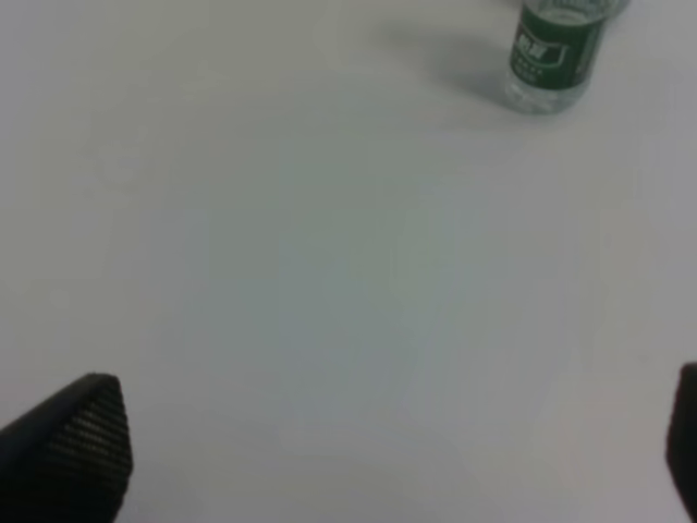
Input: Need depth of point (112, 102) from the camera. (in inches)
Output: Estimated at 18 inches.
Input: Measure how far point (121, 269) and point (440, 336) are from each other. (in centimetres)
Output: Looks like 18 centimetres.
